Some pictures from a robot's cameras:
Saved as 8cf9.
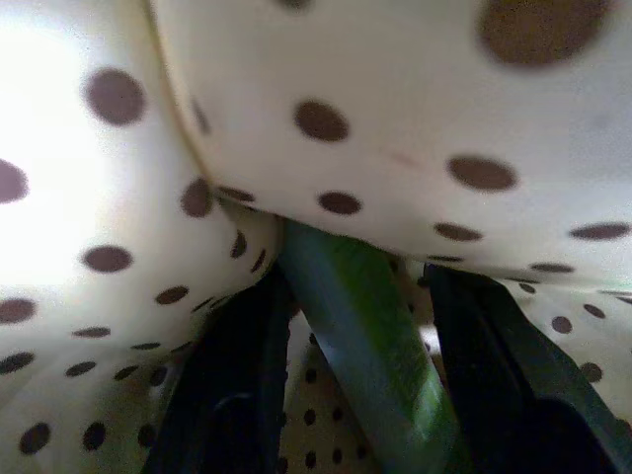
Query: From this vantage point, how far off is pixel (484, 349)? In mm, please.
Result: 66 millimetres
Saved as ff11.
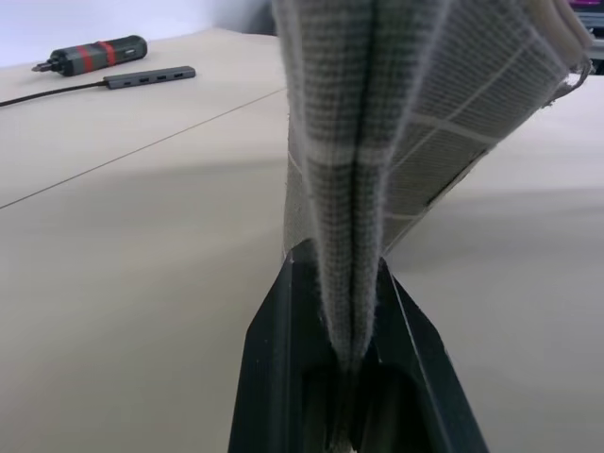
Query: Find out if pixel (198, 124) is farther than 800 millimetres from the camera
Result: No
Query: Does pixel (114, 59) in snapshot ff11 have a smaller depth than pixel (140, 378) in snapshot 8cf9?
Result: No
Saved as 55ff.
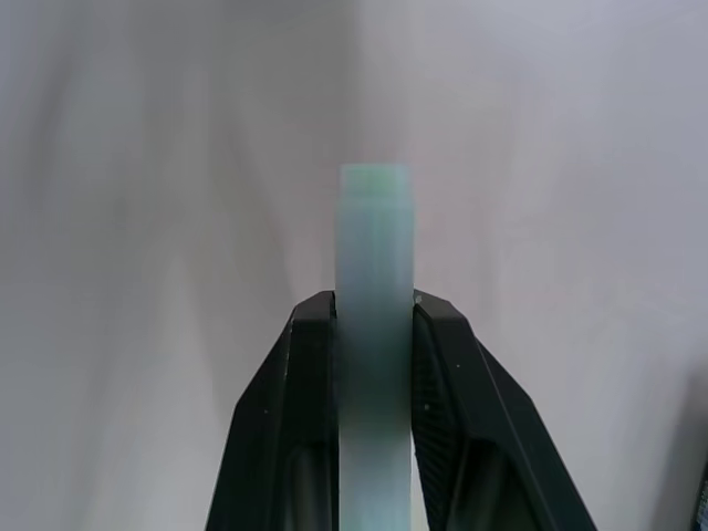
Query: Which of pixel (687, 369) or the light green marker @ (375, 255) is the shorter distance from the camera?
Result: The light green marker @ (375, 255)
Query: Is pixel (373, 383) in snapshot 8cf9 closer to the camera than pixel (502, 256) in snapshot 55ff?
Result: Yes
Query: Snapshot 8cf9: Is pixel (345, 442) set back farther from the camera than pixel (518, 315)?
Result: Yes
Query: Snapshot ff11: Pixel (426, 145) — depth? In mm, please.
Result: 91 millimetres
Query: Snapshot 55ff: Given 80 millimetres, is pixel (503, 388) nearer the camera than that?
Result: Yes
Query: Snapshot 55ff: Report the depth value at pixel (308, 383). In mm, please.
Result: 64 millimetres
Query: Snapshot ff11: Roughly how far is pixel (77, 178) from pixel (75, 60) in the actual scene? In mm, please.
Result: 313 millimetres
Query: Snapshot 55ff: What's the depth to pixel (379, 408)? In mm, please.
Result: 80 millimetres
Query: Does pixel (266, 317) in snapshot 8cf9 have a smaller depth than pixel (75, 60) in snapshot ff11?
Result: Yes
